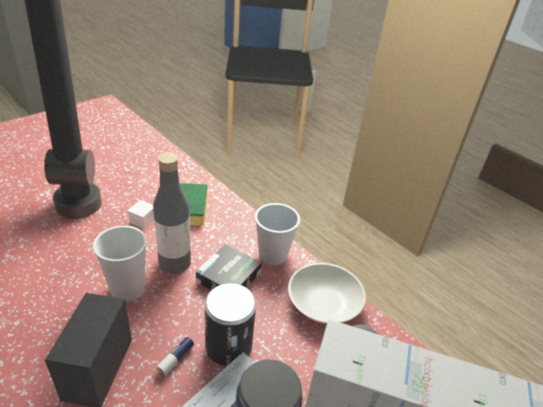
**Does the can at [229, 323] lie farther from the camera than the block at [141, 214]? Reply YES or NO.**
NO

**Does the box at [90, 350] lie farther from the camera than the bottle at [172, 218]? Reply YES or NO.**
NO

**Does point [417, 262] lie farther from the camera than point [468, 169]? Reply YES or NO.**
NO

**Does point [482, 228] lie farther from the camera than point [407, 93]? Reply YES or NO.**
YES

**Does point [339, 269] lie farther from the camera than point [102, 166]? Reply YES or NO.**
NO

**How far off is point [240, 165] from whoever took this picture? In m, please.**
2.509 metres

